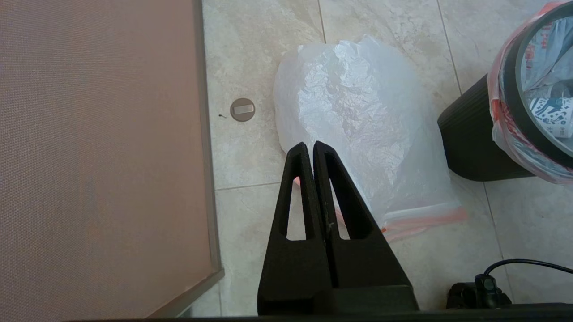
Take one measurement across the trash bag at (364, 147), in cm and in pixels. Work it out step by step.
Physical span ~ 42.1 cm
Opposite edges: (333, 44), (391, 238)
Apparent span = sqrt((391 - 333)**2 + (238 - 44)**2) = 202 px
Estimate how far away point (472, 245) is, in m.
0.63
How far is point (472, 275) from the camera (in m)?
0.62
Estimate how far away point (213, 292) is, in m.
0.61
